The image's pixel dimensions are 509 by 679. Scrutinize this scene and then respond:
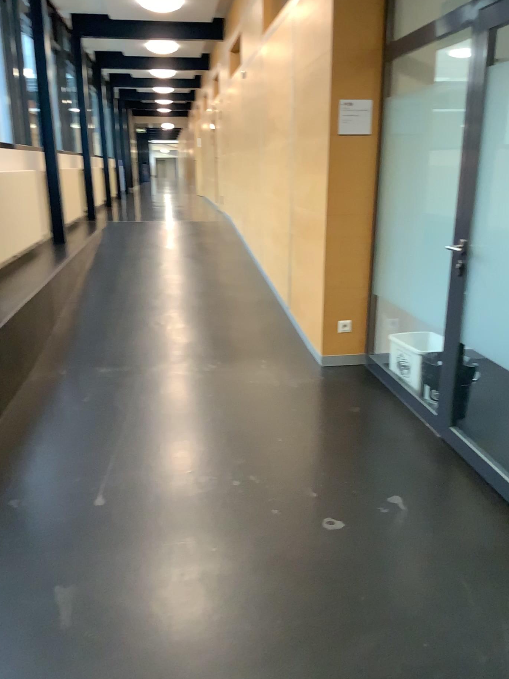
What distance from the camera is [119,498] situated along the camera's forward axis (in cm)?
253

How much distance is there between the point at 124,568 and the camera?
2097mm

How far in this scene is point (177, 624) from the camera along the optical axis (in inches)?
72.7

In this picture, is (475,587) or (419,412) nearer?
(475,587)

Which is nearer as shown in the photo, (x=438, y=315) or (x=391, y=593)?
(x=391, y=593)

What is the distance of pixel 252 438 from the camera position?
123 inches

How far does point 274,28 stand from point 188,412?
336 centimetres

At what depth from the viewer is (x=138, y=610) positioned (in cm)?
190

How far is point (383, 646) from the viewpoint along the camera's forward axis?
5.78ft

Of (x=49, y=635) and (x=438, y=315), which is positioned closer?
(x=49, y=635)

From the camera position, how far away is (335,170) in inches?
151

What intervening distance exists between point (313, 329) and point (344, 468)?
5.21 feet

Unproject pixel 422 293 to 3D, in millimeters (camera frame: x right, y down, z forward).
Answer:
(967, -267, 3417)

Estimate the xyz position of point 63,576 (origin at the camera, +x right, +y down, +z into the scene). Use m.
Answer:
(-0.67, 0.83, 2.05)

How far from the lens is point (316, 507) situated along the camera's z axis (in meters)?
2.49

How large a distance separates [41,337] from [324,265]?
222 cm

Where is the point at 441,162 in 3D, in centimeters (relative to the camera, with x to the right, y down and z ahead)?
(104, -99, 331)

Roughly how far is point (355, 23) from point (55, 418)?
2.97 metres

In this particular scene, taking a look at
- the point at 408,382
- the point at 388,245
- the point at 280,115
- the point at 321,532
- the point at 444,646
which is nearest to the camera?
the point at 444,646

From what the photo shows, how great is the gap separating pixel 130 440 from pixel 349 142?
2.31m

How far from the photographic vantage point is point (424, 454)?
294 centimetres

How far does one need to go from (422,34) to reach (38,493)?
2.95 meters

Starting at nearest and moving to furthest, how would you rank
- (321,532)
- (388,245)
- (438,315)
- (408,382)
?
(321,532) → (438,315) → (408,382) → (388,245)
